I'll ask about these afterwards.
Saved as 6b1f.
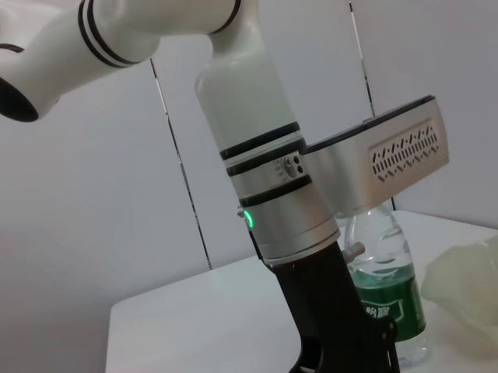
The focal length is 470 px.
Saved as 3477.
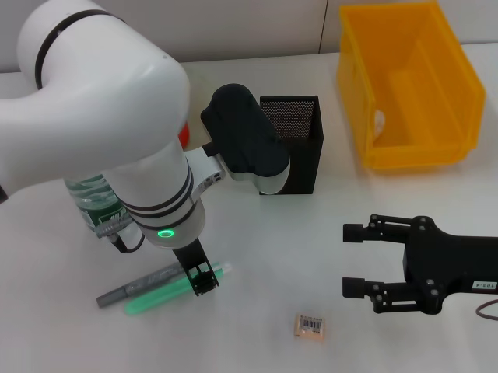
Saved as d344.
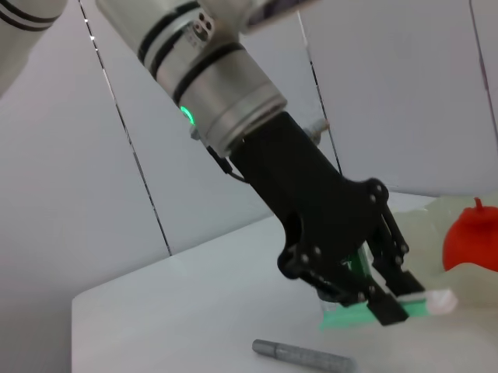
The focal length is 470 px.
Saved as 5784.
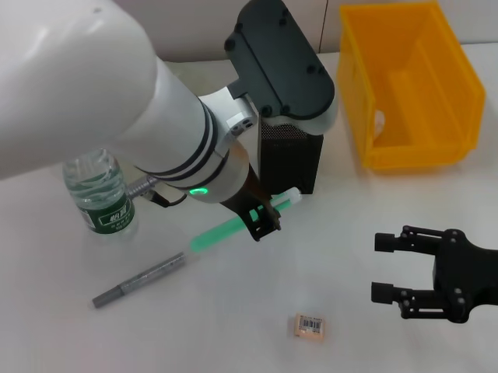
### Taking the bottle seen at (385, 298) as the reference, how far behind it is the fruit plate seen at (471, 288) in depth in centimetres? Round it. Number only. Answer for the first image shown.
8

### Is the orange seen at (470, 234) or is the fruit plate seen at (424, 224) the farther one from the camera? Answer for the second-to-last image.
fruit plate

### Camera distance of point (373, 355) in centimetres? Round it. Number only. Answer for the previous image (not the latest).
42

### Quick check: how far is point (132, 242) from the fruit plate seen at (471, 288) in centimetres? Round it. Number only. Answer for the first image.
58

